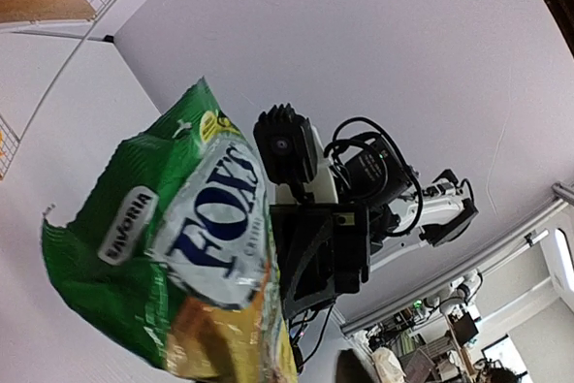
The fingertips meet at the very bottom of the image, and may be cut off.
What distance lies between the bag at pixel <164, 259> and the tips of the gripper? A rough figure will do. Approximately 5 cm.
